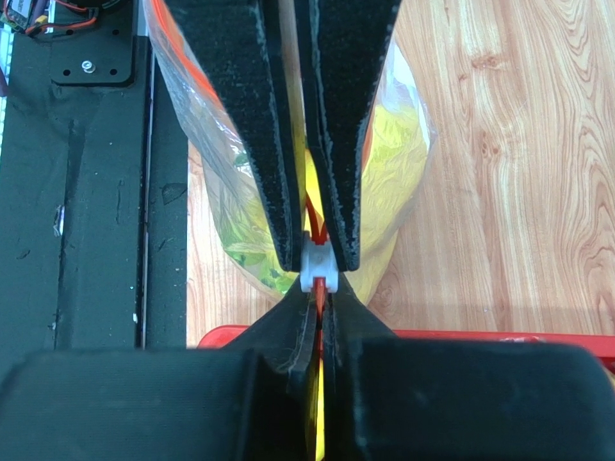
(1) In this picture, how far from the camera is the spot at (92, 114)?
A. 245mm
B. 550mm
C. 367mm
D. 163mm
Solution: C.
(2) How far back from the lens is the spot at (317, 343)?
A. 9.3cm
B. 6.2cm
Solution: A.
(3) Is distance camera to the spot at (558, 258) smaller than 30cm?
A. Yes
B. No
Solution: B.
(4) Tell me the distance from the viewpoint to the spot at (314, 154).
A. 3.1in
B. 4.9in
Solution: A.
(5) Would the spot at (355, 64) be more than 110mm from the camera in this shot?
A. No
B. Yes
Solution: A.
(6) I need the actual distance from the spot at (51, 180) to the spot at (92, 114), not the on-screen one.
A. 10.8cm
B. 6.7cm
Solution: B.
